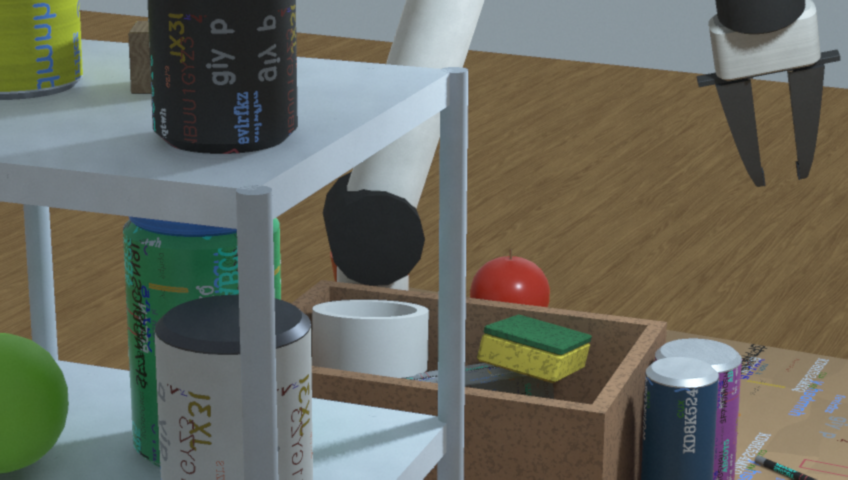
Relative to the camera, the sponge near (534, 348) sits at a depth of 1.39 meters.
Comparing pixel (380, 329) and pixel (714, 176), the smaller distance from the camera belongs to pixel (380, 329).
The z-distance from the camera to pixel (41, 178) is 0.79 meters.
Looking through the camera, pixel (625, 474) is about 1.38 meters away.
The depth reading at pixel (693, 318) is 3.87 meters.
